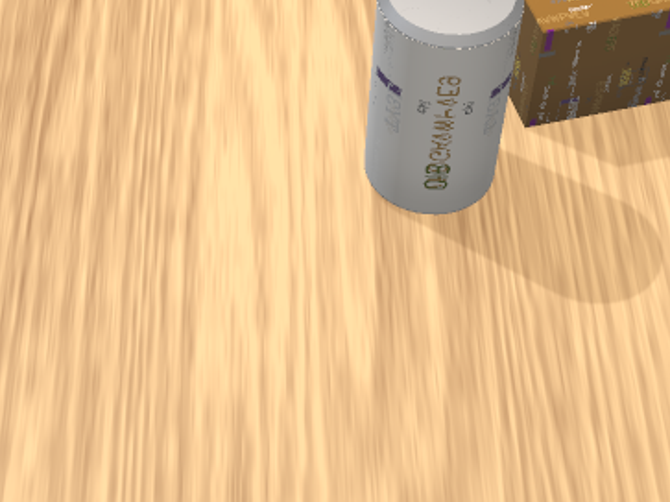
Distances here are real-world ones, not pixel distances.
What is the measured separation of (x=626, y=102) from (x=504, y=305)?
15.0 cm

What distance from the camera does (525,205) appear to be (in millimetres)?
770

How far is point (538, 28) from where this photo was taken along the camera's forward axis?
2.479ft

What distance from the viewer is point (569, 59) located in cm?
77.1

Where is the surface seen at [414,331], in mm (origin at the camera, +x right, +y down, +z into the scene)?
(37, 37, 719)

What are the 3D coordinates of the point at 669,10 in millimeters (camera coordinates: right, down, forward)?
(165, -119, 763)

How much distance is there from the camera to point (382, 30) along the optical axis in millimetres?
688

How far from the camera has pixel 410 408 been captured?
69.3cm

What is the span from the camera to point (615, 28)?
762 mm

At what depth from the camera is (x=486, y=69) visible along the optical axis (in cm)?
68.6

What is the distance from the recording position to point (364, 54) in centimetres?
83.4
